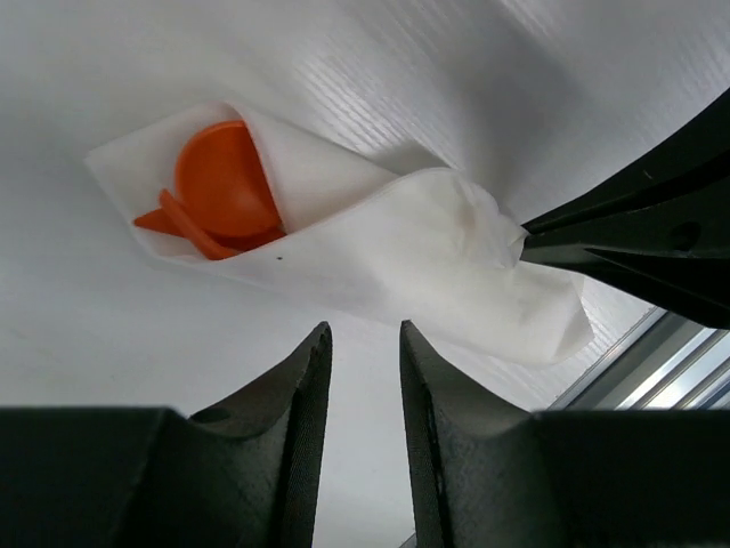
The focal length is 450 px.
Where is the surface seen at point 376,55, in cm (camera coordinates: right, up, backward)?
(0.4, 7.7, -15.8)

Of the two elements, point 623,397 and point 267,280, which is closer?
point 267,280

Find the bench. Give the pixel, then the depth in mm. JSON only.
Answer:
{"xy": [104, 354], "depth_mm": 183}

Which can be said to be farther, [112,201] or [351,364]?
[351,364]

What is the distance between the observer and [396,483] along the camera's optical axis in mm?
258

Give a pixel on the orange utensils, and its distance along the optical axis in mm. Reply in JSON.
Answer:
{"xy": [216, 187], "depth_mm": 154}

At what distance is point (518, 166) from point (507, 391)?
12.9 cm

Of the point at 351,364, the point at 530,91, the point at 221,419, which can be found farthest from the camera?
the point at 351,364

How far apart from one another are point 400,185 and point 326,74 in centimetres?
4.7

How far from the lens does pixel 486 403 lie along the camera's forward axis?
3.11 inches

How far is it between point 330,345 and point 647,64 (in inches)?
6.92

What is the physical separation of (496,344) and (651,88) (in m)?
0.129

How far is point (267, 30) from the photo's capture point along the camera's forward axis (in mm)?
147

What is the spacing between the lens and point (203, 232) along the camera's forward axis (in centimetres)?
15.2

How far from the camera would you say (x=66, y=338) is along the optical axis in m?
0.177

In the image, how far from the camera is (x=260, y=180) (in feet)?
0.519

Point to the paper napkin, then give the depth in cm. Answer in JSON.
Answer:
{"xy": [388, 244], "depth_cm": 16.0}

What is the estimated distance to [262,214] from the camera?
0.161 meters

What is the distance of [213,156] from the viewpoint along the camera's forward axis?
5.93 inches

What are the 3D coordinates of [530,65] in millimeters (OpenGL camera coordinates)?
(65, 81, -172)
